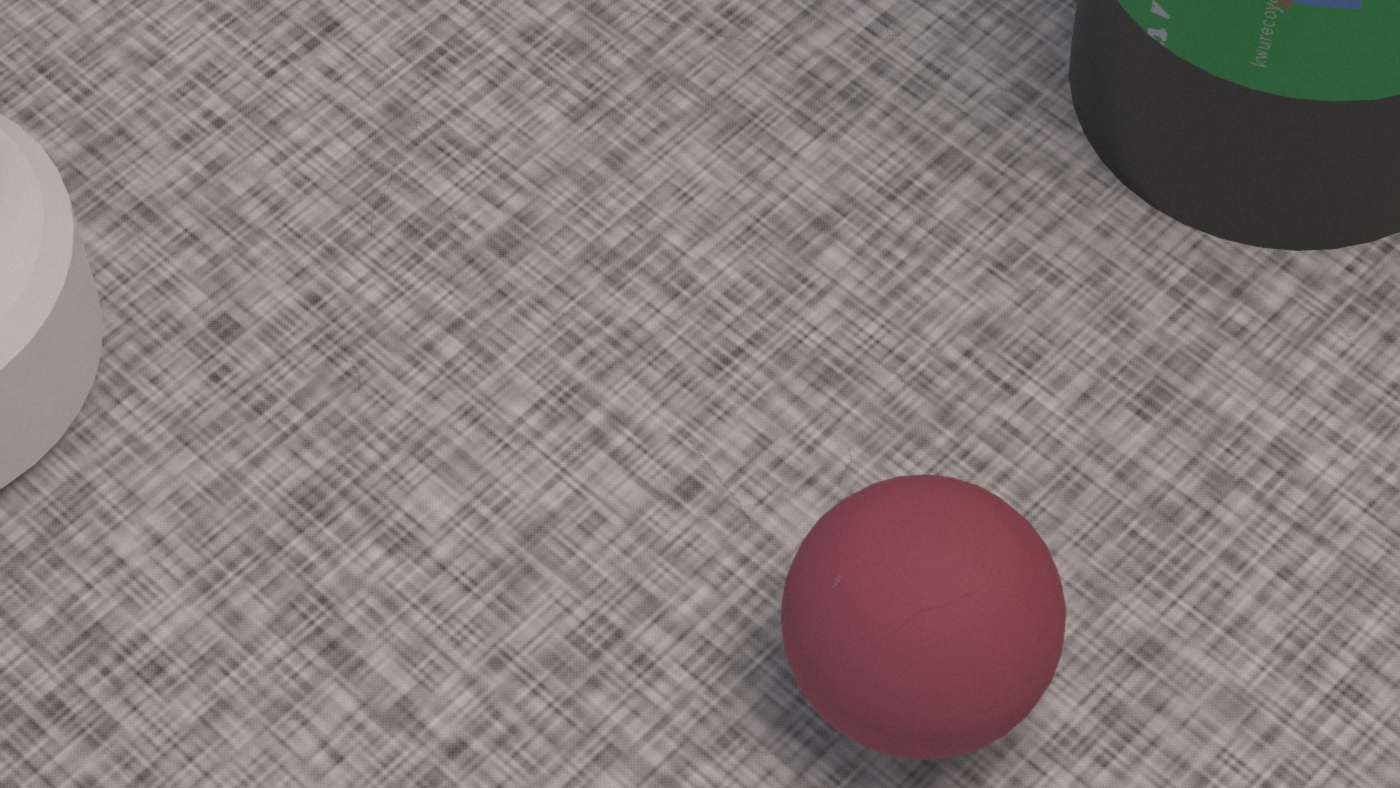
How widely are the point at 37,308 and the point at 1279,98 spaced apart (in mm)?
201

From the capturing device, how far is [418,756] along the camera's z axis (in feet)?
1.559

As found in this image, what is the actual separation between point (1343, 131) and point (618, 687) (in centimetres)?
14.9

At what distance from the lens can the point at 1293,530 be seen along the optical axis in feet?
1.627

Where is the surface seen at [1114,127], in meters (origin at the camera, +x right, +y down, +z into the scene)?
(0.071, -0.046, 0.529)

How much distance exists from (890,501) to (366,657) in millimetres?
91

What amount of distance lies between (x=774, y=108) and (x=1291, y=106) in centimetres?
9.7

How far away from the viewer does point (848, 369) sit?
51.5 centimetres

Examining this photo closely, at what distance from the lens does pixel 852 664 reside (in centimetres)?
44.6

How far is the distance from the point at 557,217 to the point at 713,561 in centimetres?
7.5

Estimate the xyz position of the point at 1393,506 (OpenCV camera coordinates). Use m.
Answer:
(0.112, 0.018, 0.498)

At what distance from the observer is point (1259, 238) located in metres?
0.526

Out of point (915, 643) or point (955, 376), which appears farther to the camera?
point (955, 376)

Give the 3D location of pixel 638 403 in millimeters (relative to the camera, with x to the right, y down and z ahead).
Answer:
(-10, 2, 512)

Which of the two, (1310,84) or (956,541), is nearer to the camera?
(956,541)

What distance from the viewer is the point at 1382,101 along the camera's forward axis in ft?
1.627

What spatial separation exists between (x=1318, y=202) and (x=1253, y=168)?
1.4 centimetres

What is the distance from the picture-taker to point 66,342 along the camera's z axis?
495mm

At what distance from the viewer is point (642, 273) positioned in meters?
0.527

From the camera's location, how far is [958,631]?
44.2 centimetres

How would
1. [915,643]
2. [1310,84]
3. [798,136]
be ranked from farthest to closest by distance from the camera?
[798,136] → [1310,84] → [915,643]

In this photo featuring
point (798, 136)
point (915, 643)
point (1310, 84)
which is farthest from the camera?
point (798, 136)
